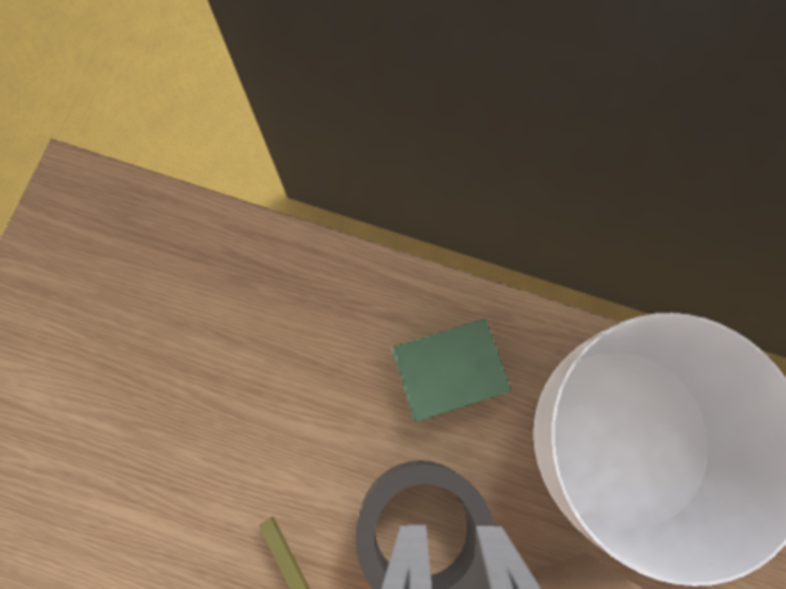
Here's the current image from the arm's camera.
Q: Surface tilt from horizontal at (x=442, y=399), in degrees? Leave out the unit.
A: 0
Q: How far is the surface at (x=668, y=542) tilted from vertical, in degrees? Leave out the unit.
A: 15
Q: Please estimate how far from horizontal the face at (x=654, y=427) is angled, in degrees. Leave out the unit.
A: 0
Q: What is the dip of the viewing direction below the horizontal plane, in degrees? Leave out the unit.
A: 78
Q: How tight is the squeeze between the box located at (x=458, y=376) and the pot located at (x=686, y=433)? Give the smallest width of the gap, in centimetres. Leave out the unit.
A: 2
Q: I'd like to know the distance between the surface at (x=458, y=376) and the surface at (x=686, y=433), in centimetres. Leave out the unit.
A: 20
